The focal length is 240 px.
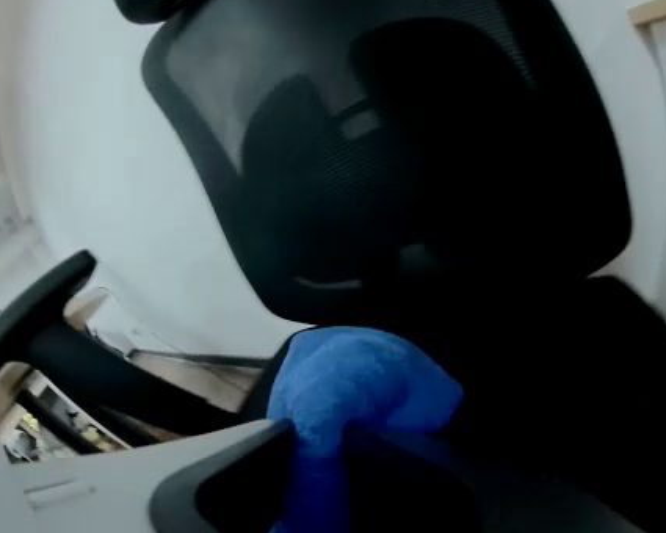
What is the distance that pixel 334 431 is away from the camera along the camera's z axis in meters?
0.086

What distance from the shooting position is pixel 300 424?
88 mm

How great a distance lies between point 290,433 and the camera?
0.085 metres

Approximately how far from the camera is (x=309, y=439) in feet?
0.278

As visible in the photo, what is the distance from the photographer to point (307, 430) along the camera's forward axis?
8.6 cm

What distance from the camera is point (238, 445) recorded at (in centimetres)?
6.1

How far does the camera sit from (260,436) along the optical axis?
0.072 m

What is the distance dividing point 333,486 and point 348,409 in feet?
0.121

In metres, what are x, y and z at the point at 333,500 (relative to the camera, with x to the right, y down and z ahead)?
(0.001, 0.102, 0.074)

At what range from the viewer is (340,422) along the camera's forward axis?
88 mm

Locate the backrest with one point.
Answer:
(403, 108)

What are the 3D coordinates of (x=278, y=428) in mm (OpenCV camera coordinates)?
(-23, 67, 82)
